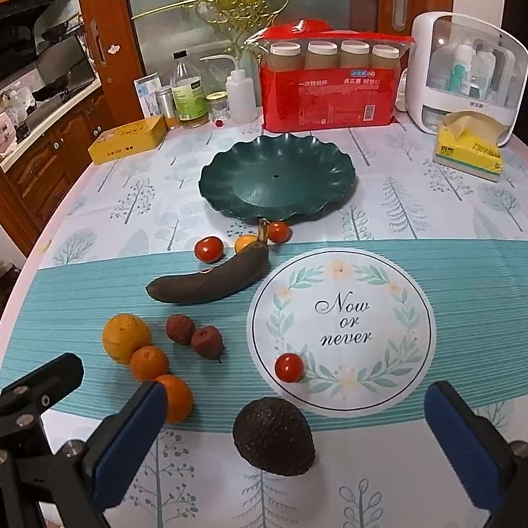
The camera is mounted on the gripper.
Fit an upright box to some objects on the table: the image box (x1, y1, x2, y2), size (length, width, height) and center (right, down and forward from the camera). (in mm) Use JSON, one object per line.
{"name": "dark avocado", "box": [232, 397, 316, 476], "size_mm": [59, 56, 55], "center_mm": [6, 139, 213]}
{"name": "orange fruit", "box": [129, 345, 169, 382], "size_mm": [38, 30, 34], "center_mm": [-113, 100, 280]}
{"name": "red cherry tomato", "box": [275, 353, 304, 383], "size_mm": [25, 24, 22], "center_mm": [23, 97, 268]}
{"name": "brown lychee", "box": [191, 326, 223, 360], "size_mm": [28, 25, 27], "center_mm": [-55, 80, 293]}
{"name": "brown lychee", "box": [165, 314, 195, 346], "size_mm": [27, 22, 30], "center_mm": [-84, 70, 304]}
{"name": "dark brown banana", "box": [146, 220, 269, 304], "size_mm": [146, 43, 37], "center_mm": [-54, 20, 336]}

